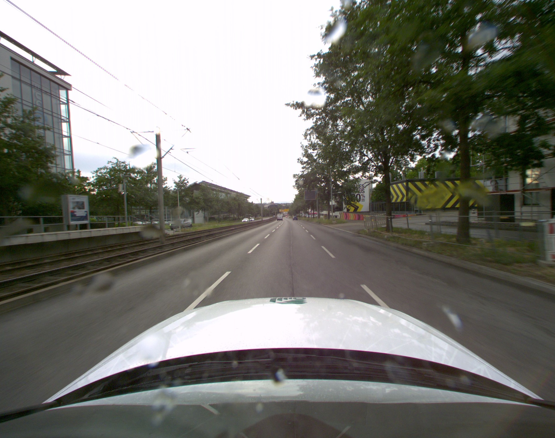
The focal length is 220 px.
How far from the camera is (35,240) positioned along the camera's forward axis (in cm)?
1051

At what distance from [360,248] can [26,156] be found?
2912 centimetres

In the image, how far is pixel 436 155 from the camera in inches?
434

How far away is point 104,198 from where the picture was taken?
34.3 meters

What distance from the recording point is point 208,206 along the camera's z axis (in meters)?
63.9

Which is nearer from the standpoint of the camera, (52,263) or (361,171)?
(52,263)

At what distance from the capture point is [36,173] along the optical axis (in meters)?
20.6

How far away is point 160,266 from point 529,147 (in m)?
12.5

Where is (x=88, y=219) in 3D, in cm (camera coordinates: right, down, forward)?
(-1295, 2, 1569)

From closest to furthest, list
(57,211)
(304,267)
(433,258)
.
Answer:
(304,267)
(433,258)
(57,211)

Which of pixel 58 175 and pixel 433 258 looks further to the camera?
pixel 58 175

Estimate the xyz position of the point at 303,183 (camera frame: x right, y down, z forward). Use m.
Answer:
(4.45, -5.86, 36.99)

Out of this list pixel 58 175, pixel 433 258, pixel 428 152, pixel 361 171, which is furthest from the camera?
pixel 58 175

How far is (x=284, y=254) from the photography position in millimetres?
8532

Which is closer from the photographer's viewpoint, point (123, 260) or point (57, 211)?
point (123, 260)

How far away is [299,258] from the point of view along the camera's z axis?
7.61 m

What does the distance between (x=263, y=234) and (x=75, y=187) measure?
26900mm

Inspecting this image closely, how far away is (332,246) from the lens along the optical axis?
10574mm

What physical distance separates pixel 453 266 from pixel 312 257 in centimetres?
413

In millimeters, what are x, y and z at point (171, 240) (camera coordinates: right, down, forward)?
(-7872, 1592, 16866)

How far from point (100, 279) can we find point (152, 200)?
111 ft

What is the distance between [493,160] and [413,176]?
54112mm

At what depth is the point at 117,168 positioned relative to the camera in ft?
108
